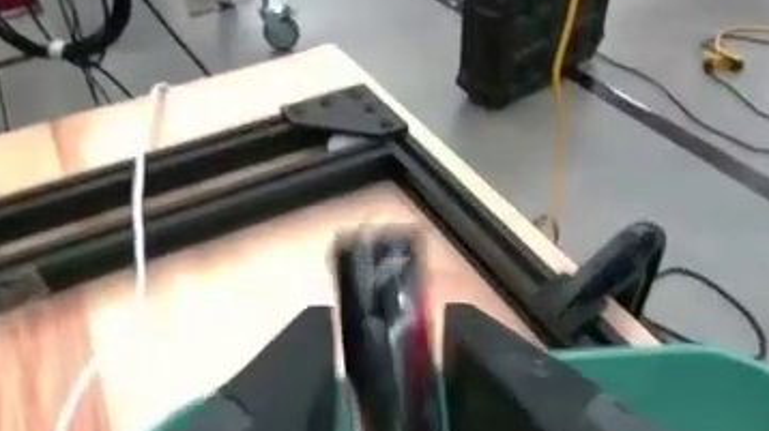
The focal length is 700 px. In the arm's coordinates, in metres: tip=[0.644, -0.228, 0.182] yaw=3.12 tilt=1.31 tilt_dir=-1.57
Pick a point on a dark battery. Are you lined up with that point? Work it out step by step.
Dark battery: pixel (385, 292)
Spot straight below the gripper: (383, 334)
Gap right in the picture ~ 0.000 m
Gap up in the picture ~ -0.004 m
Picture right, in the arm's axes = (cos(yaw), sin(yaw)) = (cos(3.12), sin(3.12)) = (-1.000, 0.022)
Picture up, in the arm's axes = (-sin(yaw), cos(yaw)) = (-0.022, -1.000)
Move = gap right * picture right + gap up * picture up = 0.000 * (-1.000, 0.022) + (-0.004) * (-0.022, -1.000) = (0.000, 0.004) m
Goal = tip + move = (0.644, -0.228) + (0.000, 0.004) = (0.644, -0.224) m
Length of the move = sqrt(0.000**2 + 0.004**2) = 0.004 m
Lined up (within 0.02 m)? 0.004 < 0.02, so yes
